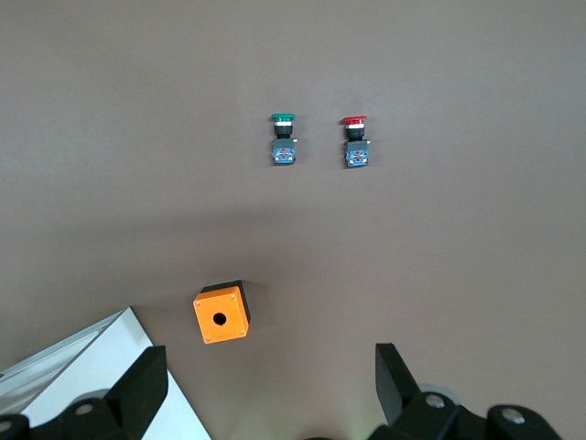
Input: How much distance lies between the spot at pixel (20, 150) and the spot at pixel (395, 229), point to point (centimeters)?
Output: 65.1 centimeters
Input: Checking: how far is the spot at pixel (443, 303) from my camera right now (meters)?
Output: 0.637 meters
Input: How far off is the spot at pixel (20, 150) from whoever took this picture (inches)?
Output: 23.4 inches
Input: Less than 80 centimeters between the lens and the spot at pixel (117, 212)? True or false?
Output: True
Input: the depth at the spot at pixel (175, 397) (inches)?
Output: 25.7 inches
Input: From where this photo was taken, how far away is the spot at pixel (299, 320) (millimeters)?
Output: 648 millimeters
